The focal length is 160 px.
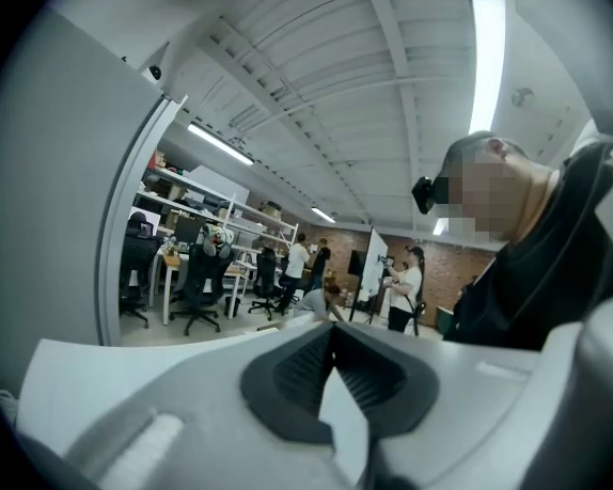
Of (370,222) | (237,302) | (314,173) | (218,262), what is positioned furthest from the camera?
(370,222)

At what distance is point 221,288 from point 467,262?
4.646m

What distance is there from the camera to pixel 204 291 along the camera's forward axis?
4.599 feet

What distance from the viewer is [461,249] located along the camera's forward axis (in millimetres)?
2782

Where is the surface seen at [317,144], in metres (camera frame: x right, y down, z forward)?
(0.134, -1.385, 2.010)

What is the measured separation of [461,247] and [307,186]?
3866mm

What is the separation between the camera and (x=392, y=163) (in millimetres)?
1936

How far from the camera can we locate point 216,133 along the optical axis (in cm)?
207.2

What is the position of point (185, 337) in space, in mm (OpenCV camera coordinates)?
(-1171, 880, 1250)

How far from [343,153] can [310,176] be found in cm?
99.0

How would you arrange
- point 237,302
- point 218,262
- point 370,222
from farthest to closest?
1. point 370,222
2. point 237,302
3. point 218,262

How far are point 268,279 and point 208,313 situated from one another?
2.846 ft

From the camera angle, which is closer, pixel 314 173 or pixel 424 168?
pixel 424 168

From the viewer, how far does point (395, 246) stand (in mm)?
3641

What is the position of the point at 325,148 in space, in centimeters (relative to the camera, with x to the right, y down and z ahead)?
(24.4, -135.6, 206.3)

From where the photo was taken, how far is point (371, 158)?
1992mm

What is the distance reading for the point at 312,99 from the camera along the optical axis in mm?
1294

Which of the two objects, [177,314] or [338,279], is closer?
[177,314]

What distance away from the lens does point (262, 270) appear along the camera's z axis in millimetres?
2146

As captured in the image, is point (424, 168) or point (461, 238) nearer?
point (424, 168)

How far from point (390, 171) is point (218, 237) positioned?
7.901ft

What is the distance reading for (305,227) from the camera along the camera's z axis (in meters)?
4.860

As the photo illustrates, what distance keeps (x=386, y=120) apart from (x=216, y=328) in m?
2.832
